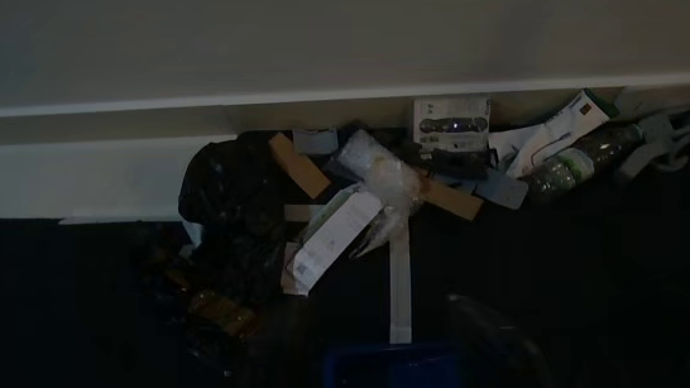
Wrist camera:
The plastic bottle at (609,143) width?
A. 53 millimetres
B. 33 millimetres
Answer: A
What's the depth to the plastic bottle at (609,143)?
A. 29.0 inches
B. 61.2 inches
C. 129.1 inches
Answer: A
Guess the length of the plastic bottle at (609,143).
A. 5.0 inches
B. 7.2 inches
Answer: B
